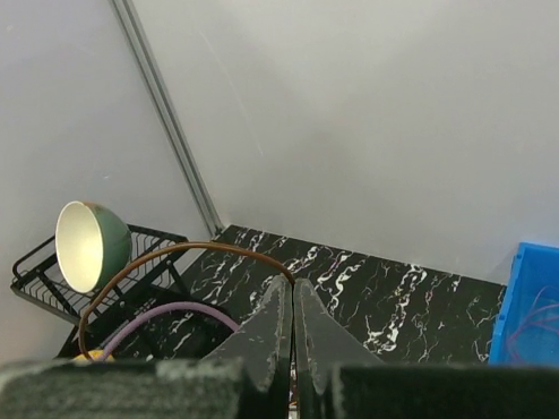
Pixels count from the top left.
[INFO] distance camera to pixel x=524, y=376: 3.2 centimetres
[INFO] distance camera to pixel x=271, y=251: 104.1 centimetres
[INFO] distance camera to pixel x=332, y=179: 87.4 centimetres
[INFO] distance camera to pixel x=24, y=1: 75.5 centimetres
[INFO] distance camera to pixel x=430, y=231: 81.7 centimetres
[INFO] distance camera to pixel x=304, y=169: 89.8 centimetres
